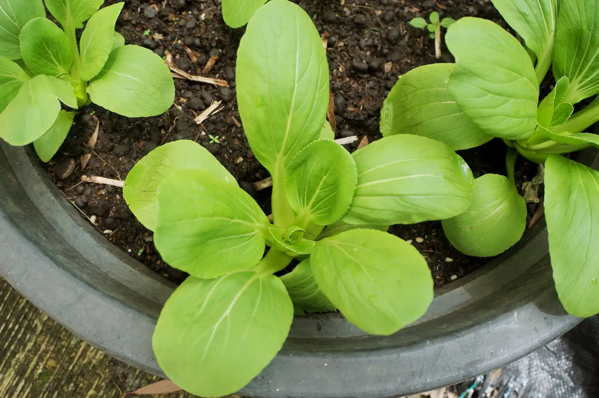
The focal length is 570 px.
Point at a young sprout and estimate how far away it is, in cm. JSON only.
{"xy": [434, 28], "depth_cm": 34.7}
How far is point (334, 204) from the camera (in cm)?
25.9
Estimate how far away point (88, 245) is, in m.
0.287
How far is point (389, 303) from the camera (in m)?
0.217
